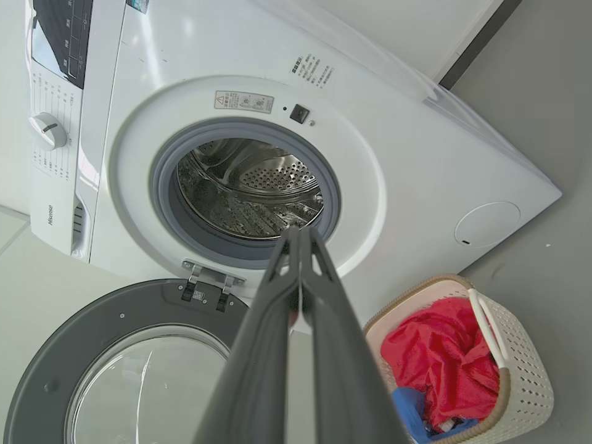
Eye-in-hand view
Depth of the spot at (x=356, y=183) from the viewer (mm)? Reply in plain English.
About 508mm from the camera.
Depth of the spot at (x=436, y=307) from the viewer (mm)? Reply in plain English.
About 555mm from the camera.
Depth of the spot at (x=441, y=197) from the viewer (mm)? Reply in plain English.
About 501mm from the camera.
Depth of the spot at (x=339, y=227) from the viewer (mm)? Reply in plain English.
About 574mm from the camera.
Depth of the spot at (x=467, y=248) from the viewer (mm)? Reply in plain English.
About 580mm from the camera.
